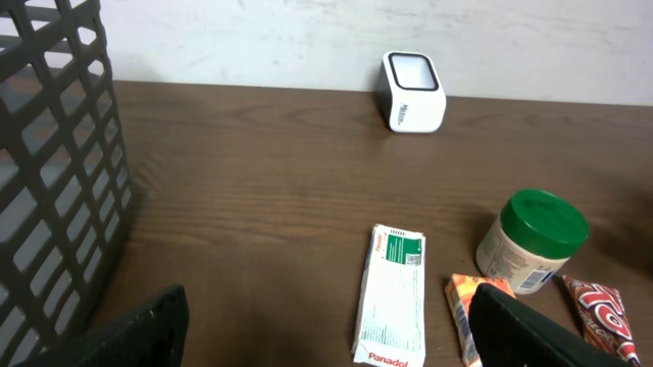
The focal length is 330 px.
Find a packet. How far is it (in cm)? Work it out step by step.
Position in the image: (597, 299)
Edge pixels: (583, 327), (625, 312)
Size in the image = sqrt((625 - 583)^2 + (327 - 312)^2) = 45 px
True size ≈ 3.9 cm
Distance = focal length * true size / size in the image = 330 * 3.9 / 45 = 28.6 cm
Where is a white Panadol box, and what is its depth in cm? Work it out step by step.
Position in the image: (389, 337)
Edge pixels: (361, 292), (423, 301)
Size in the image = sqrt((423 - 361)^2 + (301 - 292)^2) = 63 px
True size ≈ 5.3 cm
Distance = focal length * true size / size in the image = 330 * 5.3 / 63 = 27.8 cm
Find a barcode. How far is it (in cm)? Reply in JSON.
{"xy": [413, 259], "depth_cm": 31.3}
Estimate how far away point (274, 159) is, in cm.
44.2
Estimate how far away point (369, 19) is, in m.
0.550
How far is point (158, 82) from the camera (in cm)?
57.3
